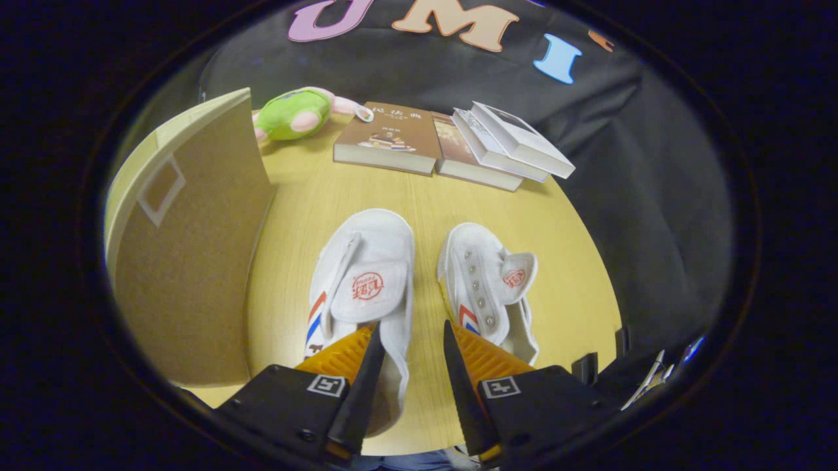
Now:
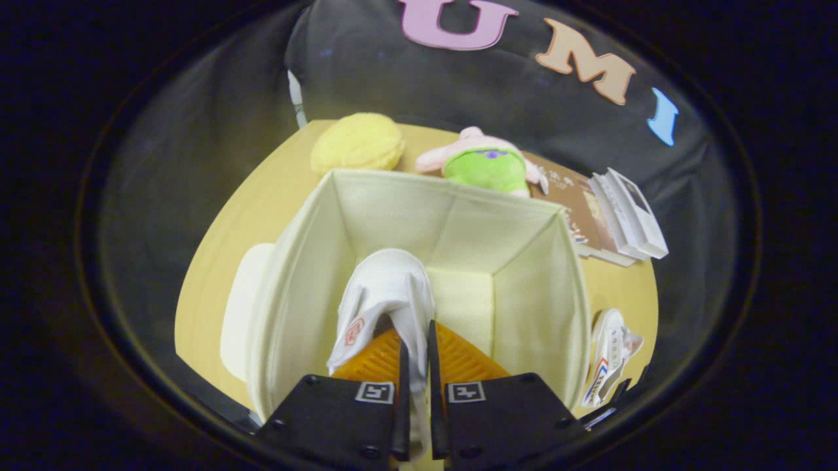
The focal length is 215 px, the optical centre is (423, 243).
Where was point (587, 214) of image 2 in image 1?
[430, 135]
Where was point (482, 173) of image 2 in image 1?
[274, 111]
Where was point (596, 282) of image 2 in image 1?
[448, 201]
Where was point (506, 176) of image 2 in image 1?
[294, 107]
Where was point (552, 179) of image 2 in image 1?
[389, 114]
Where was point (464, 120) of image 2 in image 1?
hidden
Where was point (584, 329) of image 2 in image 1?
moved
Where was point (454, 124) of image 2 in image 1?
hidden
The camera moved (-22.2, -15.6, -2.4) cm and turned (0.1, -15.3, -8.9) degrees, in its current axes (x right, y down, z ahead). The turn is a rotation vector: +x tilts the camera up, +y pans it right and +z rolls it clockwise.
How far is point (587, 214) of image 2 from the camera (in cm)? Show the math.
In image 1: (430, 135)
Lens distortion: too large to triangulate
Estimated depth ≈ 37.2 cm
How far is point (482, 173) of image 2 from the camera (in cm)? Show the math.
In image 1: (274, 111)
Lens distortion: too large to triangulate
Estimated depth ≈ 29.4 cm
